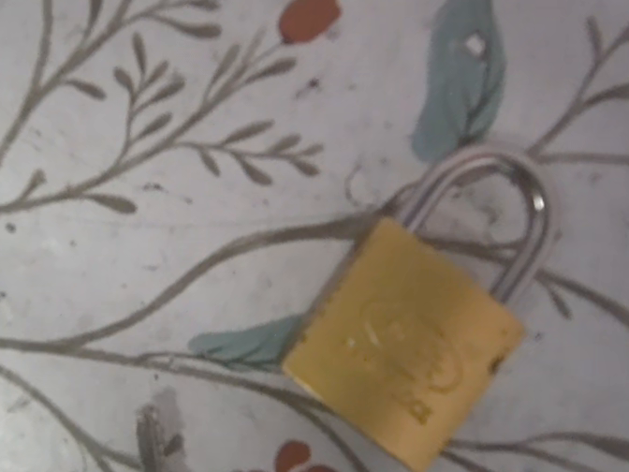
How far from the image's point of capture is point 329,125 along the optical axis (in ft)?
0.320

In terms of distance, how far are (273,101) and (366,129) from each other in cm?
1.4

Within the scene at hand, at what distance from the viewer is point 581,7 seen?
0.344 feet

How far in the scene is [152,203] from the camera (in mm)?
92

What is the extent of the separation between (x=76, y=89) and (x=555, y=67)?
70 millimetres

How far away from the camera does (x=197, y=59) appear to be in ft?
0.308

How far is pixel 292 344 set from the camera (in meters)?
0.089

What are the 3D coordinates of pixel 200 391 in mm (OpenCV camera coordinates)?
(-18, 22, 93)

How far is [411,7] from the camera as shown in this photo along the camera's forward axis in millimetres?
100

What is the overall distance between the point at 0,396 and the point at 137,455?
0.075ft

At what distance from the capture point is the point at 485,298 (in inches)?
3.54

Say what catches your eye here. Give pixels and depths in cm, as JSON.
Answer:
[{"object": "small silver key", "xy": [151, 471], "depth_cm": 9.1}, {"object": "brass padlock", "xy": [406, 342], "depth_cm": 8.8}]

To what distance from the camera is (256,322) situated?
95mm

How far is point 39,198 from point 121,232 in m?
0.013

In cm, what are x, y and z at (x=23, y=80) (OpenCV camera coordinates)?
(-4.3, -2.2, 8.9)
